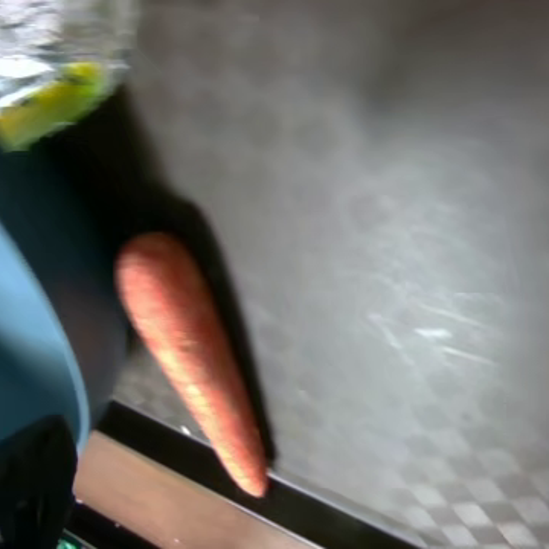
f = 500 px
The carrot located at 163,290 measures 0.024 m across.
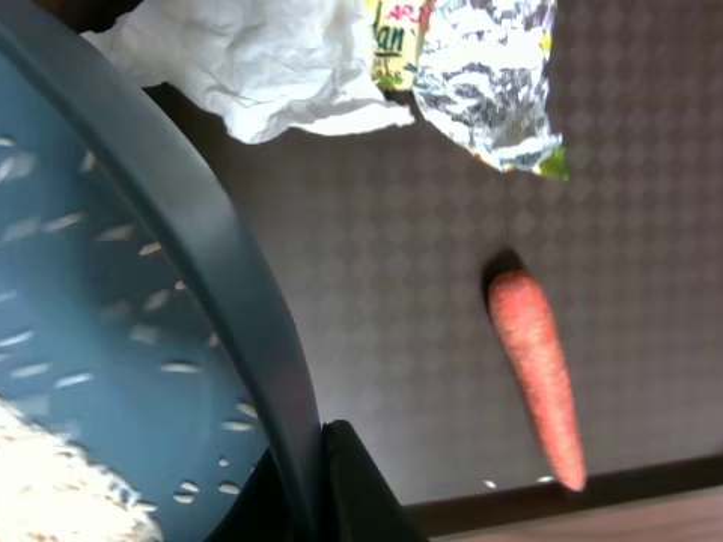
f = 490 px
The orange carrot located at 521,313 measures 0.023 m across.
